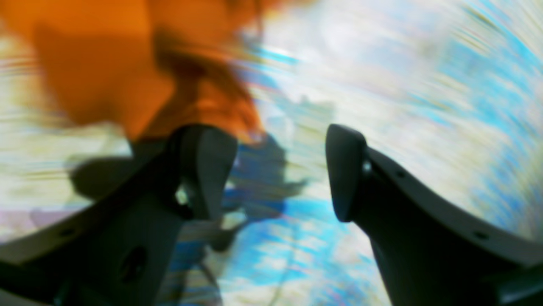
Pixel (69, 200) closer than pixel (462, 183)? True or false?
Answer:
true
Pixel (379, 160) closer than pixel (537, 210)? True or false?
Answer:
true
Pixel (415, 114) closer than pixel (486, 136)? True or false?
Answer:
true
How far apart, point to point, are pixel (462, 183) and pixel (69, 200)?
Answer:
about 0.367 m
